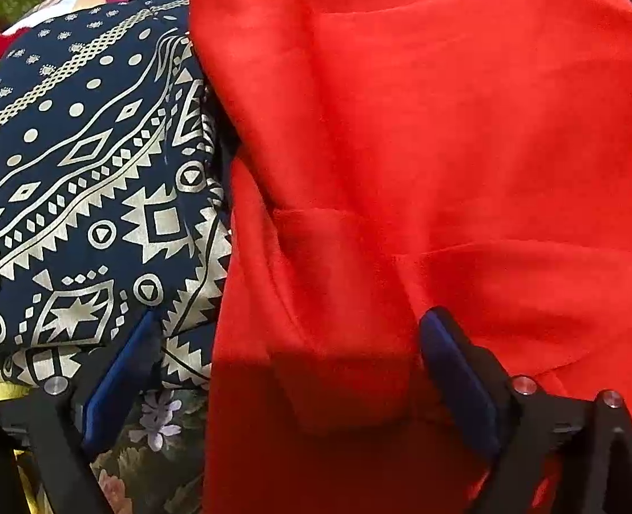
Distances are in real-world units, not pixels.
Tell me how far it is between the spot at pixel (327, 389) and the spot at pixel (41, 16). Roughly 26.9 in in a straight line.
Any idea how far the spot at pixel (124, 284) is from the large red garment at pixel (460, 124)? Somewhere around 5.3 in.
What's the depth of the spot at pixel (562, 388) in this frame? The depth is 3.3 in.
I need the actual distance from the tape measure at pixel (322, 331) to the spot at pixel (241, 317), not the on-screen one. I can't tell, because I don't see any tape measure.
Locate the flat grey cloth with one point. I can't spot any flat grey cloth.
